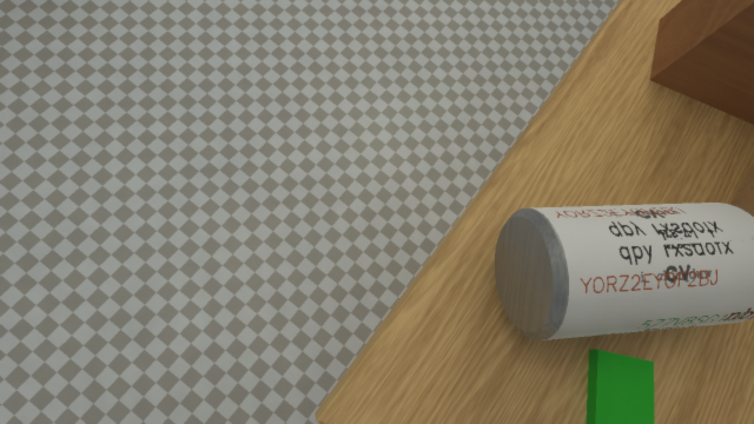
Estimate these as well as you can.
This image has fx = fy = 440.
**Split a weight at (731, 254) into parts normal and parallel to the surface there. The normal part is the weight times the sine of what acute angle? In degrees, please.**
Approx. 88°

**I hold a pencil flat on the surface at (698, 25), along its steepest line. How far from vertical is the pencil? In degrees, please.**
Approx. 0°

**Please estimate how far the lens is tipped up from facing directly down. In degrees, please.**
Approx. 19°

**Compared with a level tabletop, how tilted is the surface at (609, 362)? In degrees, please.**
Approx. 0°

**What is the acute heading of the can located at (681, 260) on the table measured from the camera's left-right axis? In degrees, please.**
Approx. 5°

